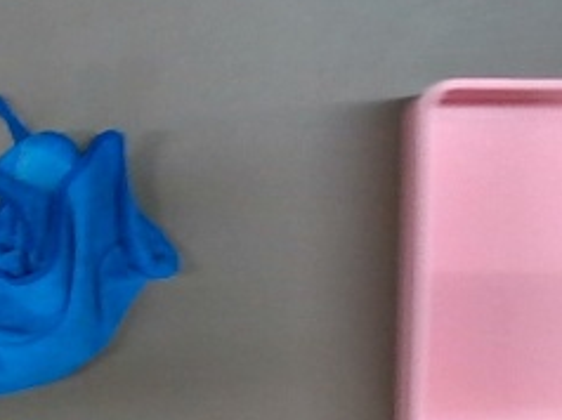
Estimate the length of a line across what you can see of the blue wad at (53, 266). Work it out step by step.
Actual size ~ 16.4 cm
Opposite edges: (6, 393), (104, 130)
Size in the image = sqrt((104 - 6)**2 + (393 - 130)**2) = 281 px
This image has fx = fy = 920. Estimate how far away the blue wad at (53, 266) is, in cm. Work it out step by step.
Depth = focal length * actual size / size in the image = 920 * 16.4 / 281 = 53.7 cm
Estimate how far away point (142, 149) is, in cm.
51.8
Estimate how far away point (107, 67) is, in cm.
50.6
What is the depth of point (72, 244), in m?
0.496
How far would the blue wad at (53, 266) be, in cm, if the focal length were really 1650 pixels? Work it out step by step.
Depth = focal length * actual size / size in the image = 1650 * 16.4 / 281 = 96.3 cm
